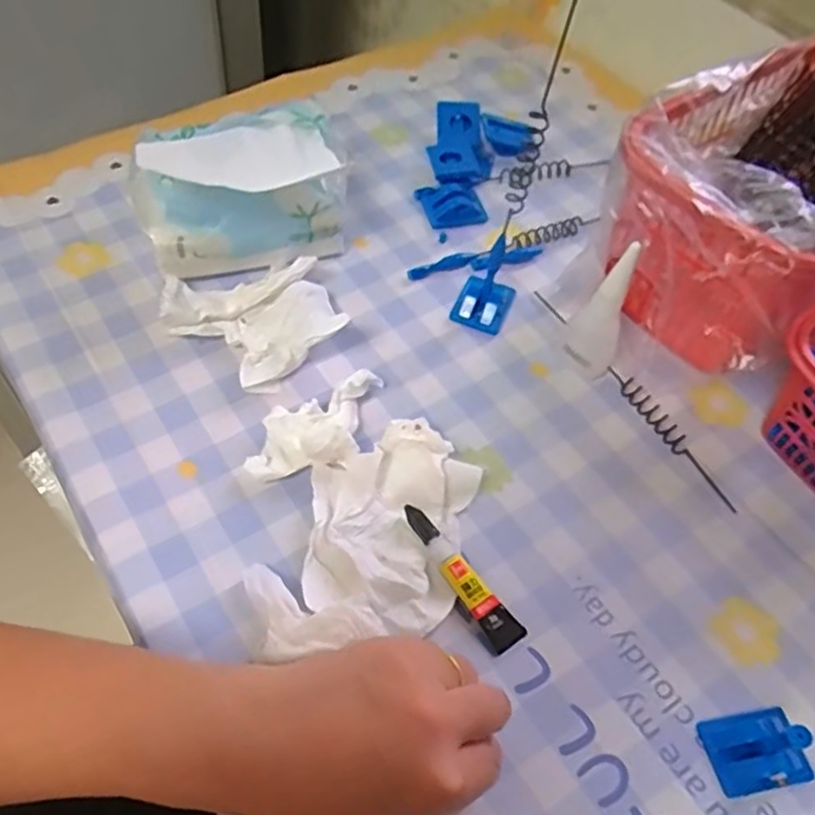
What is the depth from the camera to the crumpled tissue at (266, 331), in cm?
44.0
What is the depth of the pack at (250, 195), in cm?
46.2
